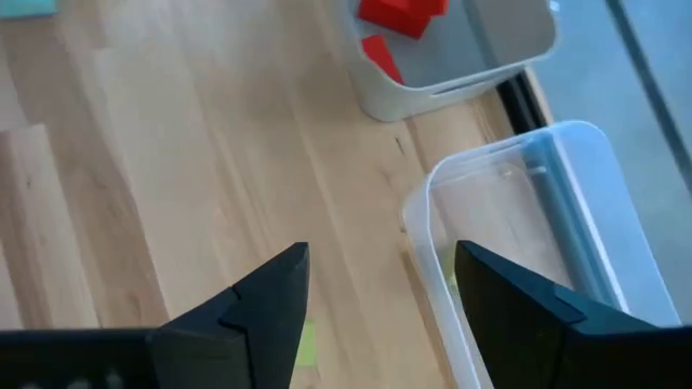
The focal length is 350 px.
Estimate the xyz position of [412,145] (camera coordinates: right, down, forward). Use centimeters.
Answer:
(5.2, -4.3, 30.6)

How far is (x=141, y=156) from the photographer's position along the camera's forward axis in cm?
26.6

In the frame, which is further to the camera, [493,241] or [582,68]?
[582,68]

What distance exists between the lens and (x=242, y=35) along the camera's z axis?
0.294 m

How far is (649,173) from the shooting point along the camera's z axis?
1.355 m

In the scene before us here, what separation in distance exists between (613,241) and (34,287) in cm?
45.8

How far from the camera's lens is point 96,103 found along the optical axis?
0.267 m

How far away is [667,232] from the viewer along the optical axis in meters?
1.332

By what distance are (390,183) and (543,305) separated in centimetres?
23.4

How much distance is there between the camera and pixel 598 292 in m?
0.309

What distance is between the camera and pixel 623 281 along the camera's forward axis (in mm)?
305

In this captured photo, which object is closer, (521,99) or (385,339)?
(385,339)

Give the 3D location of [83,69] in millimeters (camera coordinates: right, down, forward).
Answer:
(-209, -97, 269)

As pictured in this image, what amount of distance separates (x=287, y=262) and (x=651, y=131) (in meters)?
1.796

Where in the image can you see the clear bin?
(562, 227)

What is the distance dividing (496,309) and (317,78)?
0.260 meters

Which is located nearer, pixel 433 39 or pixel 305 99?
pixel 305 99

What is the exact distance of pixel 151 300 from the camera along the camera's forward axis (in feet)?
0.830
